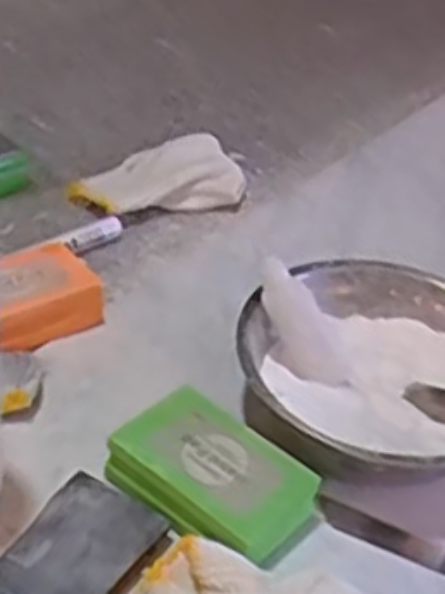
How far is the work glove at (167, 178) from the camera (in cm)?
76.3
